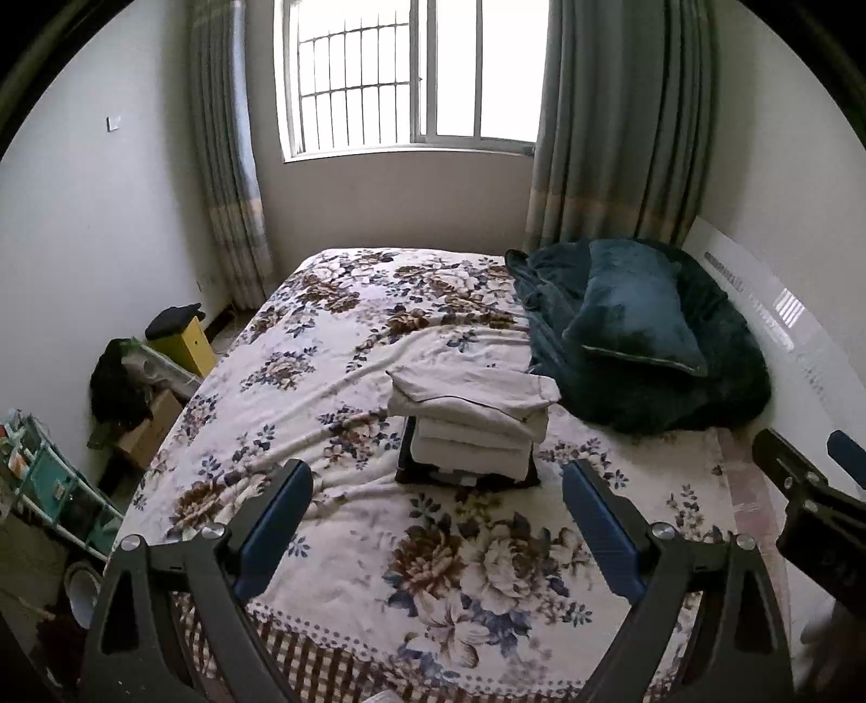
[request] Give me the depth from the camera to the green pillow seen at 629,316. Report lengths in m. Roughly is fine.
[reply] Roughly 0.76 meters.
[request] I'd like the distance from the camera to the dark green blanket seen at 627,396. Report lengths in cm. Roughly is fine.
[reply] 73 centimeters, roughly.
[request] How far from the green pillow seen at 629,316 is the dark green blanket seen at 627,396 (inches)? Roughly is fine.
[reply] I get 8 inches.
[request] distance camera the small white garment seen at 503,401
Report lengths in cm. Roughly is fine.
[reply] The camera is 62 centimeters from the small white garment seen at 503,401.
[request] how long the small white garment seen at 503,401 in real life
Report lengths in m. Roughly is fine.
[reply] close to 0.30 meters
